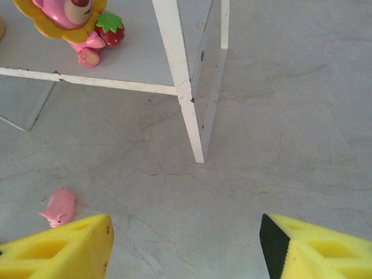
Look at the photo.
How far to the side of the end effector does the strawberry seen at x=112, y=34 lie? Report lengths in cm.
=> Taken left-right from the claw, the strawberry seen at x=112, y=34 is located 5 centimeters to the left.
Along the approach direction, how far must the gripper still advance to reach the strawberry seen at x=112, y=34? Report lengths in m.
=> For the fingertips to be even with the strawberry seen at x=112, y=34, the arm must advance 0.11 meters.
